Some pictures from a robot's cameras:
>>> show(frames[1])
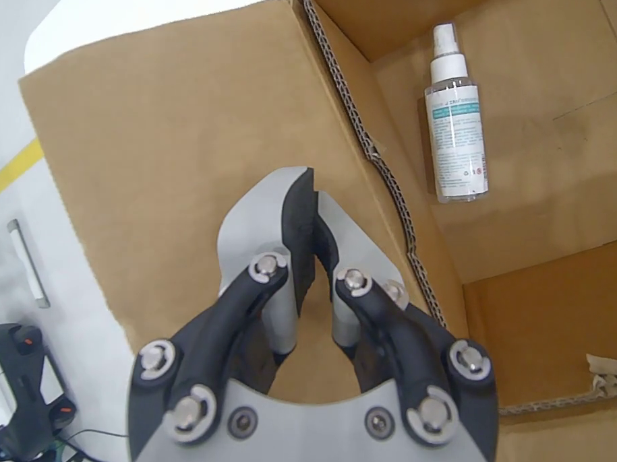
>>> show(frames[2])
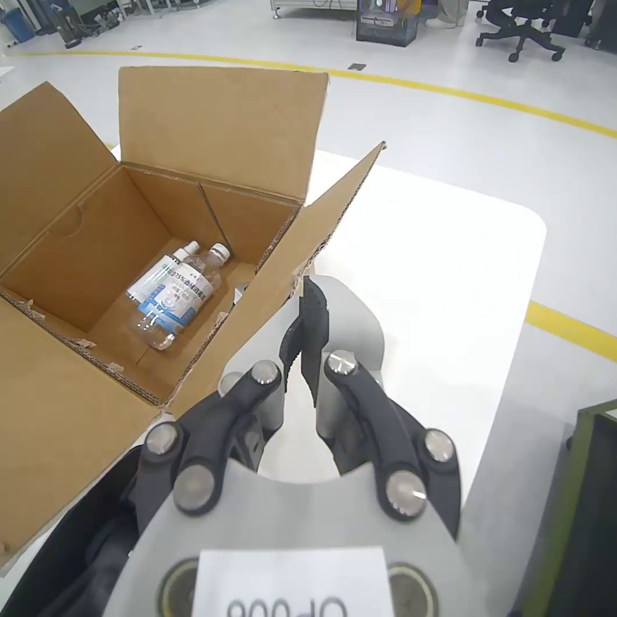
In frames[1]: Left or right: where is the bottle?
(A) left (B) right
B
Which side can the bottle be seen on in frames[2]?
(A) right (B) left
B
